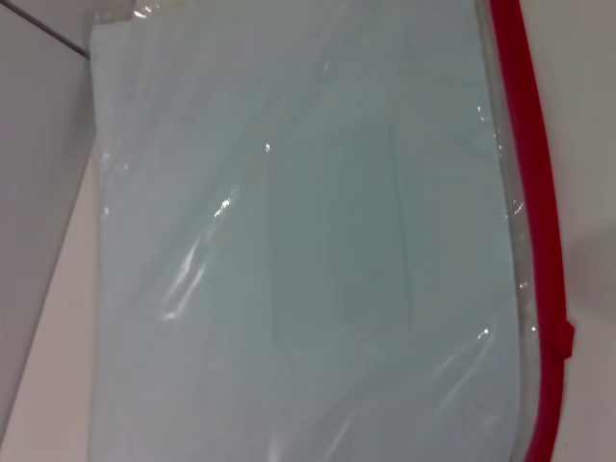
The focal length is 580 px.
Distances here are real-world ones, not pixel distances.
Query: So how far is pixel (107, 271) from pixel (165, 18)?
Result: 5.8 inches
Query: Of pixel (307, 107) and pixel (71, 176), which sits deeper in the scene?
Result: Pixel (71, 176)
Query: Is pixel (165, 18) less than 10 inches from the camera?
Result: No
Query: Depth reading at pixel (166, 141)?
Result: 12.3 inches
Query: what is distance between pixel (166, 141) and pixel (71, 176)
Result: 2.5 inches
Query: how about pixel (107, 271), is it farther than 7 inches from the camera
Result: Yes
